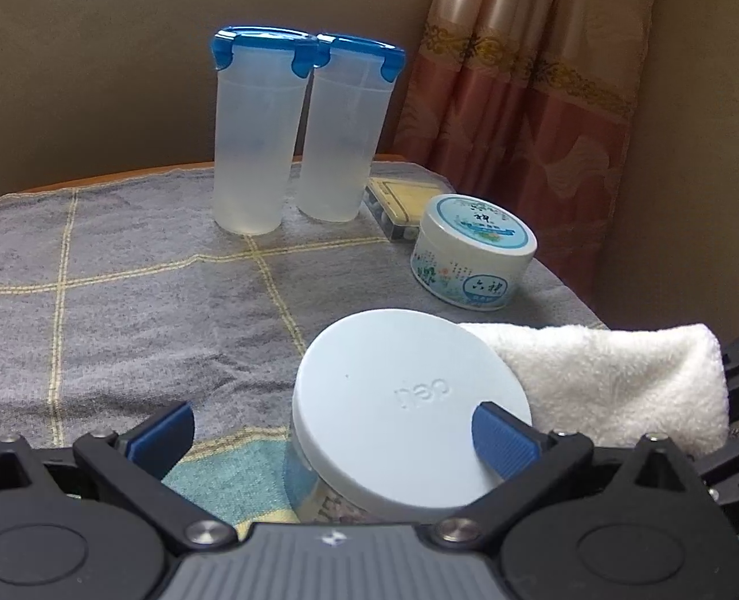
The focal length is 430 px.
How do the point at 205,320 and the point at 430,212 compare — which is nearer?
the point at 205,320

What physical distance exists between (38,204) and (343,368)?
13.80 inches

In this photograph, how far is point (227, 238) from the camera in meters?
0.34

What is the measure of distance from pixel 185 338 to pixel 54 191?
0.25 meters

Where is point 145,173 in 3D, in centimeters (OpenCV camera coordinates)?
(-23.3, -13.5, 39.1)

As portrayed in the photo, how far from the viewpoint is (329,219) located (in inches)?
15.39

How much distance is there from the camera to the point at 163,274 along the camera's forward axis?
11.23 inches

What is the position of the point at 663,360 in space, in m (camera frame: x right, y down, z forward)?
(0.125, 0.025, 0.148)

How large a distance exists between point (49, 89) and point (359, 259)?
511 mm

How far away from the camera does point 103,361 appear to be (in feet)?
0.71

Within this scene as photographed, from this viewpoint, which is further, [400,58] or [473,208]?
[473,208]

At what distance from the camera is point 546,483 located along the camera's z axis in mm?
73

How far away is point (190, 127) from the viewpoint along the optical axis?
585 millimetres

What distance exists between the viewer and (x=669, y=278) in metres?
0.92

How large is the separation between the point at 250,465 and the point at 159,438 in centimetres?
9.7

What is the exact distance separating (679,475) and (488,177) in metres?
0.82

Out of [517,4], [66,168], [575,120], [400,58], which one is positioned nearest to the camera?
[400,58]

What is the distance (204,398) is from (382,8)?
70.5 centimetres

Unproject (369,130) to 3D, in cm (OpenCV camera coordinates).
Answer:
(0.2, -14.5, 34.7)

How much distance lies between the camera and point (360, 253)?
36.5 cm

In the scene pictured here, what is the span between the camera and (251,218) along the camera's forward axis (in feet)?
1.11

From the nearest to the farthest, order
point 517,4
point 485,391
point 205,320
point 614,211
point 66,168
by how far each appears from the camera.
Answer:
point 485,391 → point 205,320 → point 66,168 → point 517,4 → point 614,211

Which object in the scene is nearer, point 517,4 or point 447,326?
point 447,326
